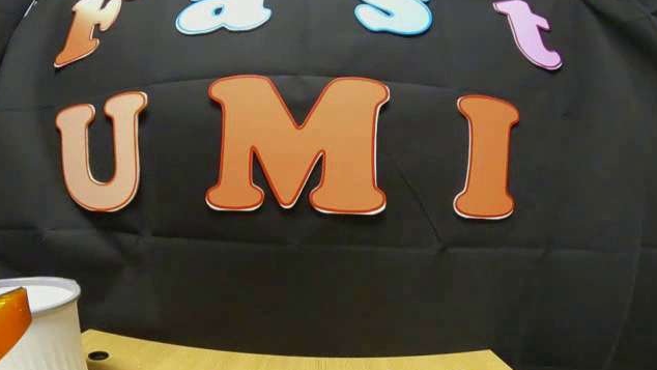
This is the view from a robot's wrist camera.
* **depth to point column 491, row 102:** 0.581m
* **camera range to point column 207, row 173:** 0.556m
* **point column 266, row 272 depth:** 0.557m
* **Distance (point column 207, row 173, point column 266, row 272):** 0.225m
* **measured distance point column 358, row 171 to point column 231, row 259:** 0.283m
* **point column 262, row 151 range from camera:** 0.553m
* **line length point column 37, row 211 to point column 262, row 151:** 0.520m
